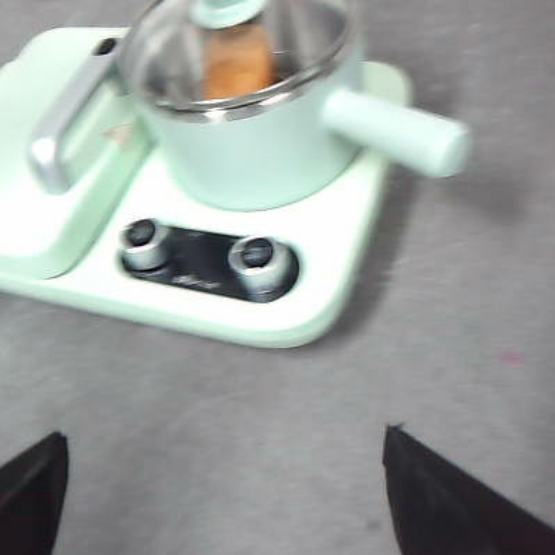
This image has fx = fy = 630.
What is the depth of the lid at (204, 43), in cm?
41.3
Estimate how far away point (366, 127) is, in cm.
36.7
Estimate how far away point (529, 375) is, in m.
0.38
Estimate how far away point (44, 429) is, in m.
0.44
